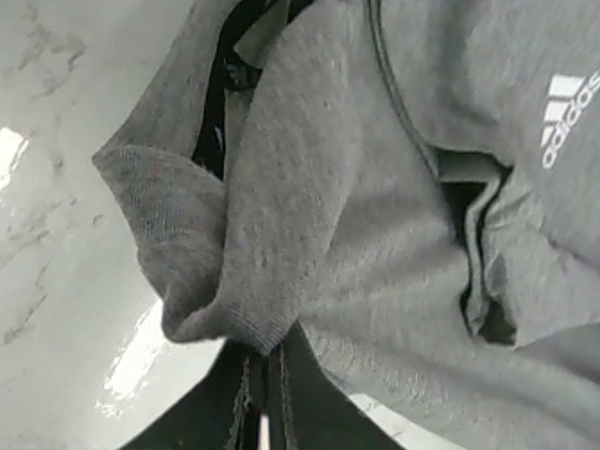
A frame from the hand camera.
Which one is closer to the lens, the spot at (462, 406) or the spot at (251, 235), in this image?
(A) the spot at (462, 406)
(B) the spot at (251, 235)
B
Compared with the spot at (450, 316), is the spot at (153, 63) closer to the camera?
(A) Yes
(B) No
A
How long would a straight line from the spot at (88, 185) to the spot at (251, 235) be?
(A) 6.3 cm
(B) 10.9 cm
B
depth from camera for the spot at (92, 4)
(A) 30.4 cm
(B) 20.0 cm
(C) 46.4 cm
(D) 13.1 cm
B
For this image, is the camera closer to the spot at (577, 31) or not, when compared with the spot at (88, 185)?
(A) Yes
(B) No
B
